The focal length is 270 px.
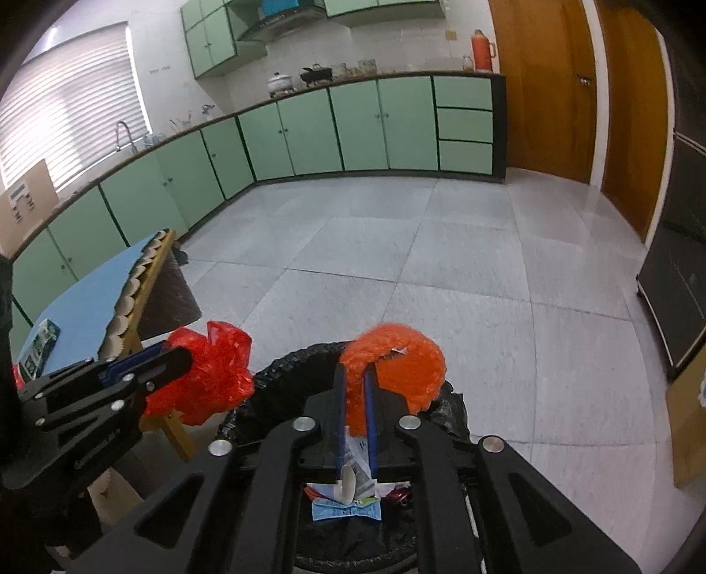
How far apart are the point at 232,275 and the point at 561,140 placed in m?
2.590

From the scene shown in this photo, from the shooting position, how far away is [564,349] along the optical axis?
645mm

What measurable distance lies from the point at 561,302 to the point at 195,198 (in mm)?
2319

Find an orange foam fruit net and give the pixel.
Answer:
(397, 362)

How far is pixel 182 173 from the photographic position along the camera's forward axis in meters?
1.541

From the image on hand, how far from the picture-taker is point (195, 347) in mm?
151

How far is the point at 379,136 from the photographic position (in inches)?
64.51

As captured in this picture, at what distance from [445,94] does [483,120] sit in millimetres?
294

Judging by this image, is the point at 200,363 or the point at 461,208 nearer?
the point at 200,363

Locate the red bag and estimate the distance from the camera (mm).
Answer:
[208, 380], 151 mm

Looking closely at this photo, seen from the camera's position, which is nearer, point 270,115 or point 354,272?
point 354,272

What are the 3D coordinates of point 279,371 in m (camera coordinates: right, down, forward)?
(-0.118, 0.111, 0.409)

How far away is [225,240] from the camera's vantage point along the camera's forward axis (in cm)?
153.0

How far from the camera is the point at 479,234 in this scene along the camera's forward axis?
44.47 inches

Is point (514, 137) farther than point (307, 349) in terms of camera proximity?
Yes

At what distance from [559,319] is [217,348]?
3.178 ft

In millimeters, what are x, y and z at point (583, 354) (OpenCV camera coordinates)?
(717, 167, 612)

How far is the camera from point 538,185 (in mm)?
1505

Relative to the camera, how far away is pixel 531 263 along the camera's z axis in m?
0.939

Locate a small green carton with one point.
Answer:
(42, 342)
